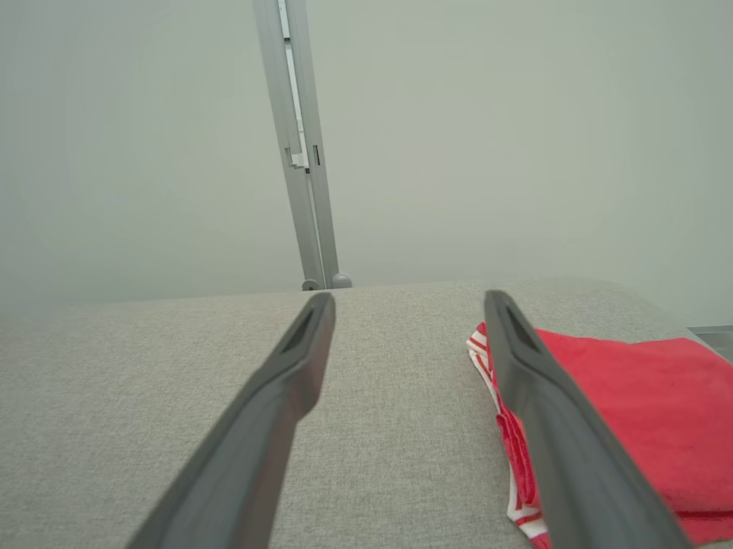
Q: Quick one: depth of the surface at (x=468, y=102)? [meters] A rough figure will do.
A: 0.58 m
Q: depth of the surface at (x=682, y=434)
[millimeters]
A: 217 mm
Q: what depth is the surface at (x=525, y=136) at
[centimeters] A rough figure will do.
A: 60 cm
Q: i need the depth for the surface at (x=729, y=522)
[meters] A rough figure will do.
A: 0.19 m
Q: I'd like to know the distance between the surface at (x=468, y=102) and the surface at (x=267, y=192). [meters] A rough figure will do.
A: 0.37 m
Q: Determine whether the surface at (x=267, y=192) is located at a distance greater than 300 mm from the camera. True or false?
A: True
